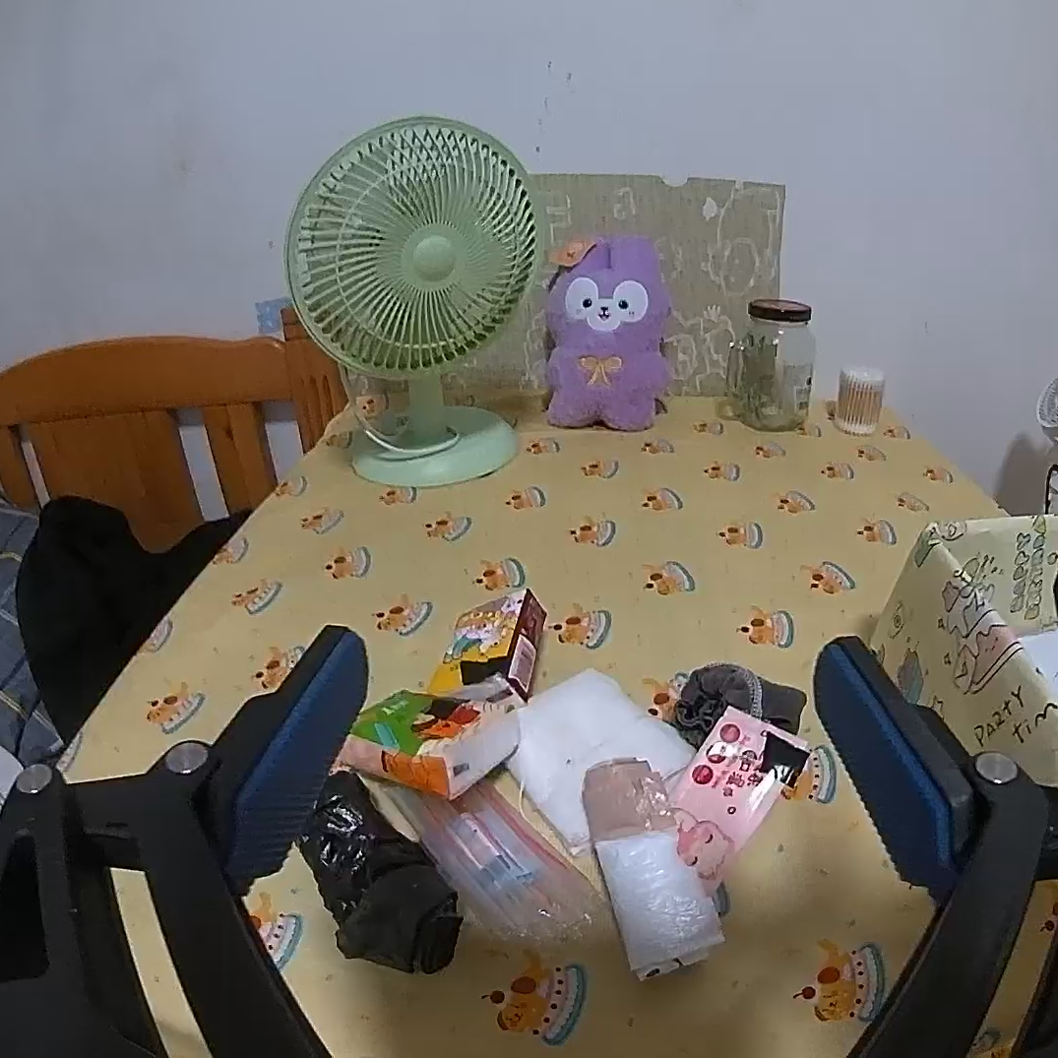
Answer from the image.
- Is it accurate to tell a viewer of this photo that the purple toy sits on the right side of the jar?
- no
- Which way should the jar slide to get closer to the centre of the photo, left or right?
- left
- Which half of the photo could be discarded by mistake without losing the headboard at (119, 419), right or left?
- right
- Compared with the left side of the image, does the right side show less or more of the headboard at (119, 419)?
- less
